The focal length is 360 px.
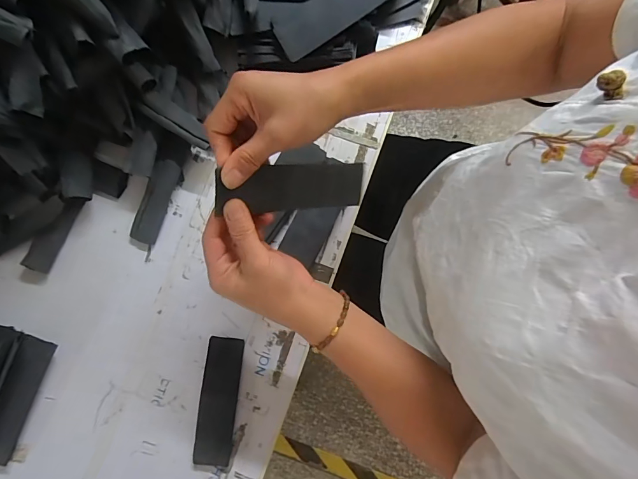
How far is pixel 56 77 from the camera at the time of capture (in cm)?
39.2

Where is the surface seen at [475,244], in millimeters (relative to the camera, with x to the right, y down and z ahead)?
(113, 4, 264)

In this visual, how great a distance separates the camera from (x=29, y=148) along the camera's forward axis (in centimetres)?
40.6

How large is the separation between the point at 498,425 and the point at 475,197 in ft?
0.52

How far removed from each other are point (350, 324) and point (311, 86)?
8.21 inches

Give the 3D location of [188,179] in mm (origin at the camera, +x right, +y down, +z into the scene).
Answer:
(-179, -82, 499)

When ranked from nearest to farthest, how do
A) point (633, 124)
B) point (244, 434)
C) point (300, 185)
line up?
point (633, 124), point (300, 185), point (244, 434)

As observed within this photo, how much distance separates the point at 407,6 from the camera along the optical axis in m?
0.52

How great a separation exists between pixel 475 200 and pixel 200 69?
38.2 centimetres

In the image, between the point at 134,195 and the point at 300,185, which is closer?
the point at 300,185

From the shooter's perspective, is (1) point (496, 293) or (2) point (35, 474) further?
(2) point (35, 474)

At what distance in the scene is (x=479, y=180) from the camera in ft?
0.93

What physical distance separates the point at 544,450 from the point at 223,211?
0.27 meters

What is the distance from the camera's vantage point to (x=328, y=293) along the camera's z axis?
348mm

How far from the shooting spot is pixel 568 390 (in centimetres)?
19.1

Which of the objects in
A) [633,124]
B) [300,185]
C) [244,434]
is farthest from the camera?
[244,434]

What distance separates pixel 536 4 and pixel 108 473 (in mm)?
684

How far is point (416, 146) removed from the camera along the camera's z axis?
1.835 feet

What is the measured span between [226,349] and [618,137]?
1.430 feet

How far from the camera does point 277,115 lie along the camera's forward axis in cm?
28.1

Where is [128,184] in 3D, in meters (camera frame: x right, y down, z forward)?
(-0.260, -0.075, 0.498)

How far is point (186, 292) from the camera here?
0.48 m

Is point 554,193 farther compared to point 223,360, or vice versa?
point 223,360
